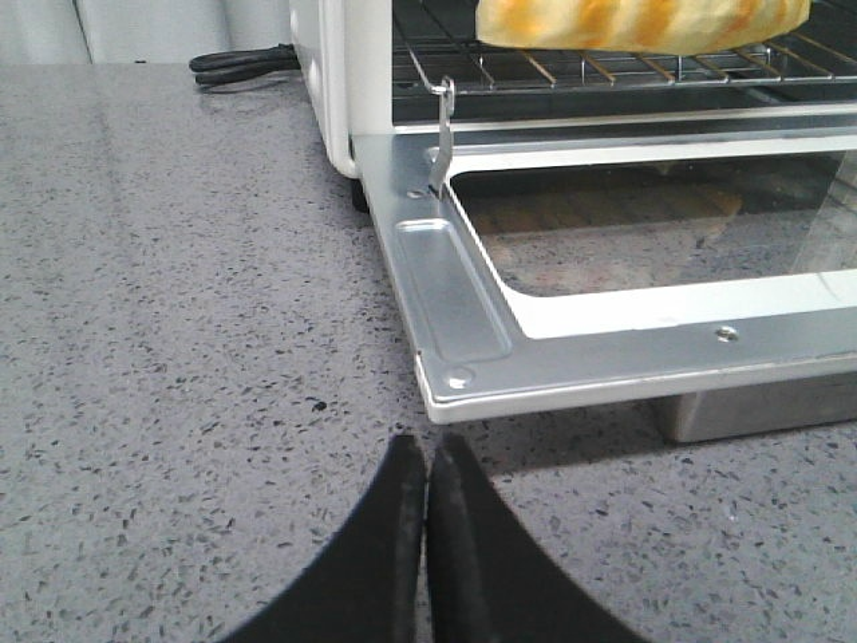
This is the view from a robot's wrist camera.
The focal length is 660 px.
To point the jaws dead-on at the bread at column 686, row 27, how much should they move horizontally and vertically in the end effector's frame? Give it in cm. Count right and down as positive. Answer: (+10.0, -7.8)
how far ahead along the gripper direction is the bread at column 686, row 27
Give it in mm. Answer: 173
